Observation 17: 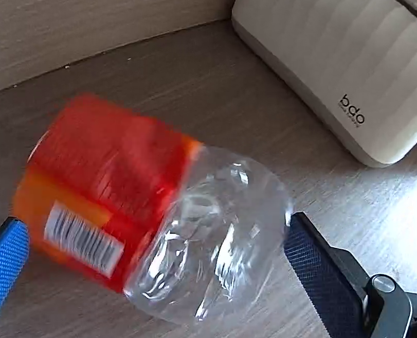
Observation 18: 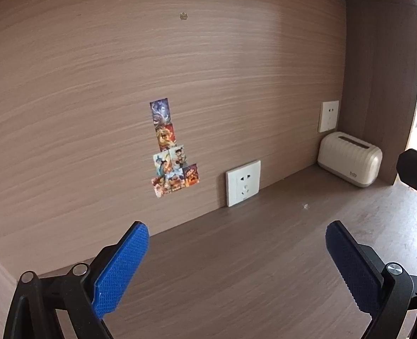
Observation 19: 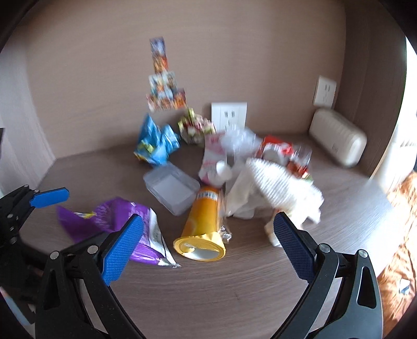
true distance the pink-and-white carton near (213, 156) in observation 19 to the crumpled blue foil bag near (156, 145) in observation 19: 11.2 centimetres
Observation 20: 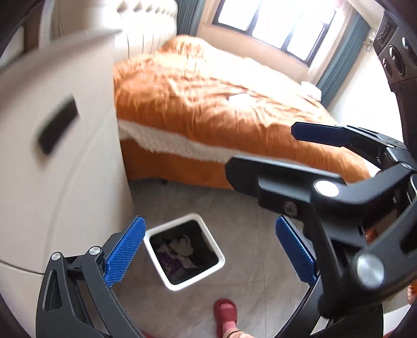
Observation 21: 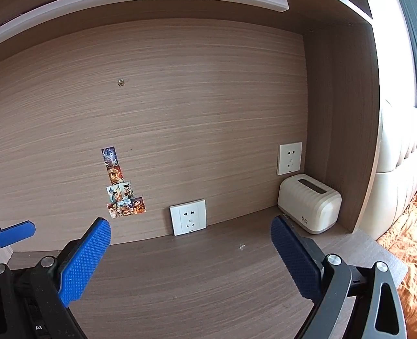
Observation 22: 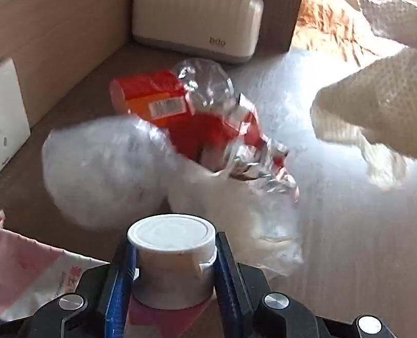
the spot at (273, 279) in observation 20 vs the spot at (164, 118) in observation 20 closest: The spot at (164, 118) in observation 20
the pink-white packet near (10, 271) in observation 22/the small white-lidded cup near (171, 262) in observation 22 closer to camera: The small white-lidded cup
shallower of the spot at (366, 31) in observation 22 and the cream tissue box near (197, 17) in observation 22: The cream tissue box near (197, 17) in observation 22
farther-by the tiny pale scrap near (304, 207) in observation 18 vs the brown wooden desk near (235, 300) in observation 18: 15.9 centimetres
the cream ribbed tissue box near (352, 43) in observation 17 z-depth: 16.0 centimetres
